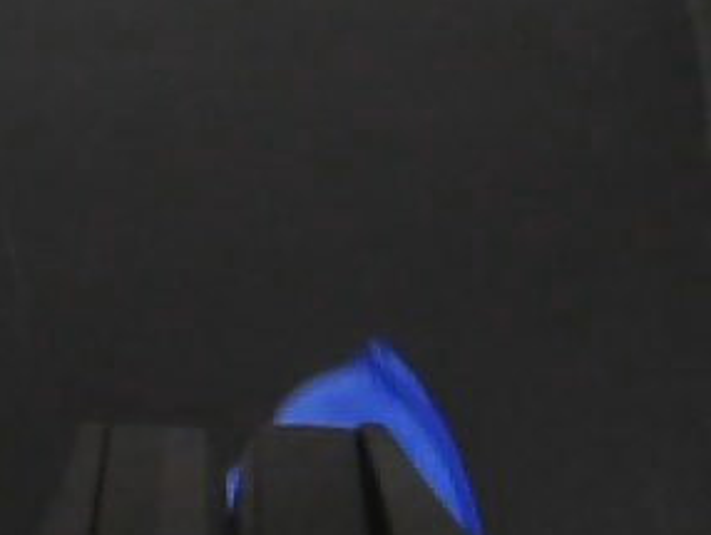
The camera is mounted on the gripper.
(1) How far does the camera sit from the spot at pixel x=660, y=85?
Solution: 0.547 m
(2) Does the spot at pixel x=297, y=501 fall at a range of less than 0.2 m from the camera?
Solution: yes
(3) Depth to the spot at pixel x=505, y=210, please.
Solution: 0.501 m
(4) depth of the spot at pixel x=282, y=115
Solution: 0.530 m
